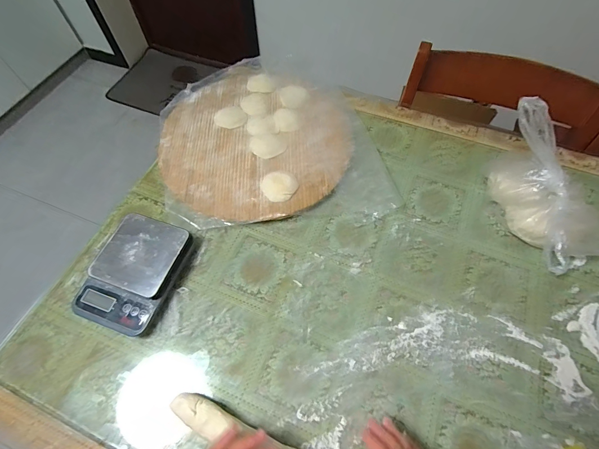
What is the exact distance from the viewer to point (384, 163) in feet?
2.07

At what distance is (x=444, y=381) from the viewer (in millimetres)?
455

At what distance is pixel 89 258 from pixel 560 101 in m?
0.98

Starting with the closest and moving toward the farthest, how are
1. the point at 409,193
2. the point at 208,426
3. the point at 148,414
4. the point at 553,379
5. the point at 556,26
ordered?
the point at 208,426
the point at 553,379
the point at 409,193
the point at 148,414
the point at 556,26

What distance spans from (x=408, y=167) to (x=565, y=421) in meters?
0.46

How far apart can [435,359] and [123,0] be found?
7.673 ft

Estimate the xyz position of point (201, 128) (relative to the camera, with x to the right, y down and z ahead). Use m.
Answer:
(-0.210, -0.207, 0.676)

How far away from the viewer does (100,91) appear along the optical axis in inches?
70.41

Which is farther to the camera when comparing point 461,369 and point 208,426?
point 461,369

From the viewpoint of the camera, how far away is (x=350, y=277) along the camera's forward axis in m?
0.54

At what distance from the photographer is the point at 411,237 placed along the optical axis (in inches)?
22.29

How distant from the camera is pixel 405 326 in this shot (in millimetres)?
490

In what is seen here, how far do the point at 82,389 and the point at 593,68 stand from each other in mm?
1861

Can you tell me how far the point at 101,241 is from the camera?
1.858ft

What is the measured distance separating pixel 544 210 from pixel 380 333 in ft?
1.07

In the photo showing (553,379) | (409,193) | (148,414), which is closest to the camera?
(553,379)

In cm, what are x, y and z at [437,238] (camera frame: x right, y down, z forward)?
(24.8, 2.5, 56.6)

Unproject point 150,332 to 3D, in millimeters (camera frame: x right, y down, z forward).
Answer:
(-233, 169, 492)

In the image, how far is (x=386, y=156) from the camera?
655mm

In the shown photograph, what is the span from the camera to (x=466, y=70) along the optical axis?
69.7 centimetres

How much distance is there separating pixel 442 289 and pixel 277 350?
287 millimetres

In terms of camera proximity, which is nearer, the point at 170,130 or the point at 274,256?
the point at 274,256
